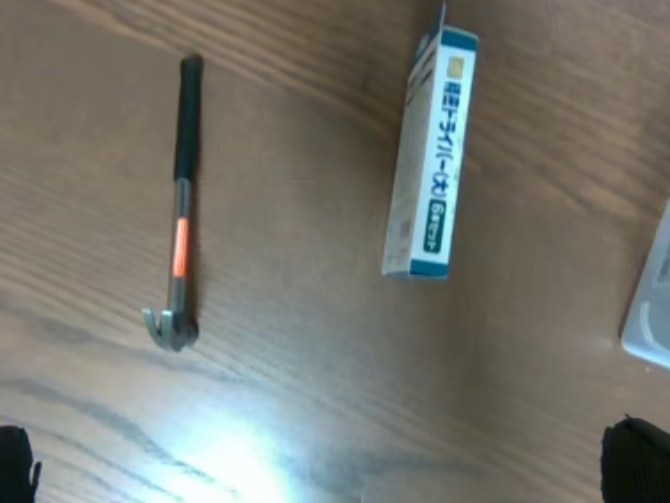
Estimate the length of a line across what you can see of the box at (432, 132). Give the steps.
Real span ≈ 13.4 cm
Endpoints: (414, 276), (447, 26)
Apparent span = √((447 − 414)² + (276 − 26)²) = 252 px
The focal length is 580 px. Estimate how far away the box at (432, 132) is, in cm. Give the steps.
Distance from the camera = focal length × real span / apparent span = 580 × 13.4 / 252 = 30.8 cm
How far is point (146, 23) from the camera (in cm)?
38.2
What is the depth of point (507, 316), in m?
0.37
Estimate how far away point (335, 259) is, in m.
0.37
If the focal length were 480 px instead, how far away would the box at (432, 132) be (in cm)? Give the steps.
Distance from the camera = focal length × real span / apparent span = 480 × 13.4 / 252 = 25.5 cm
